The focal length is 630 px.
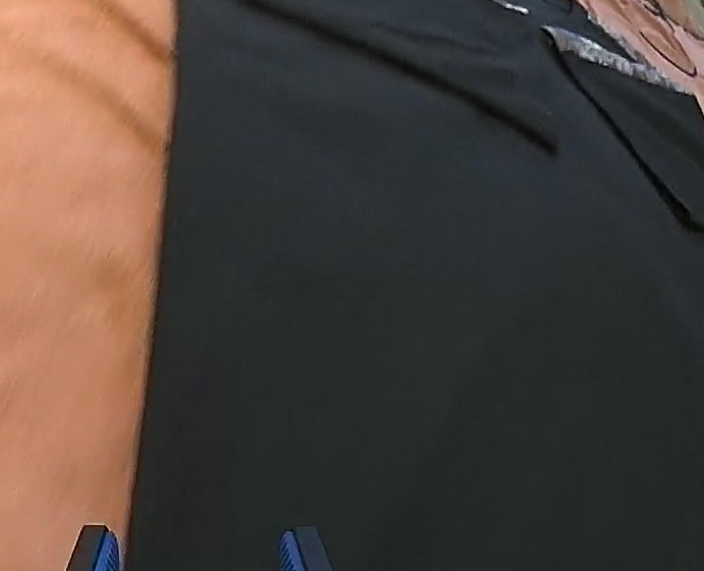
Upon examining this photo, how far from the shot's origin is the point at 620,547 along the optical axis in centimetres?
21.6

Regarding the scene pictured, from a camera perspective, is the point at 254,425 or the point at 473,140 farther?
the point at 473,140

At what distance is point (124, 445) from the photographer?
6.22 inches

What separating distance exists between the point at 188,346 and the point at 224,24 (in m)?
0.170

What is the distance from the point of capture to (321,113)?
0.869 feet

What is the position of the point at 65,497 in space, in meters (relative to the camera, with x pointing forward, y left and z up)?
(0.143, 0.072, -0.054)

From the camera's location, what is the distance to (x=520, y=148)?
1.094ft

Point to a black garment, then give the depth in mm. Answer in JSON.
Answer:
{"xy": [475, 326], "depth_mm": 235}

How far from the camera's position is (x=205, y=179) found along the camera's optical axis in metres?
0.214

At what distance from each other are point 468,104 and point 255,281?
191 millimetres

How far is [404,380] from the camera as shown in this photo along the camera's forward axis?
0.207 m

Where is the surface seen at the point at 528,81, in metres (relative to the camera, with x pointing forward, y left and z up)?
(0.394, -0.122, 0.135)

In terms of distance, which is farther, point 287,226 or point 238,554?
point 287,226

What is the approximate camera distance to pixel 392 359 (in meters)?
0.208

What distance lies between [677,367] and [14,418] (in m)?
0.302

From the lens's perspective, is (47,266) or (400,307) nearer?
(47,266)

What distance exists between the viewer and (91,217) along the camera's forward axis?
191 millimetres

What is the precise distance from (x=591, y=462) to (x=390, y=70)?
0.208 metres
